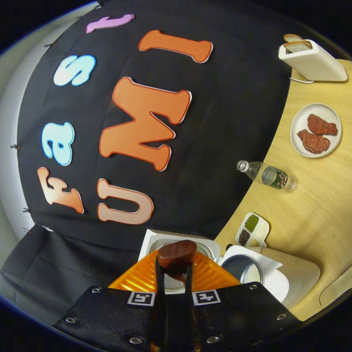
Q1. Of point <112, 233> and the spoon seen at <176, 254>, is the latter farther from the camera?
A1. No

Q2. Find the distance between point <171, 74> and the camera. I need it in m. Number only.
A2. 0.479

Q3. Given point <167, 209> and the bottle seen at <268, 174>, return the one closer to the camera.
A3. bottle seen at <268, 174>

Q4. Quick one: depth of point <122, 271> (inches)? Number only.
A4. 28.5

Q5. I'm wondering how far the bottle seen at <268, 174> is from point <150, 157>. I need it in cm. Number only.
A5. 44.4

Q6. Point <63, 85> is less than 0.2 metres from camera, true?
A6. No

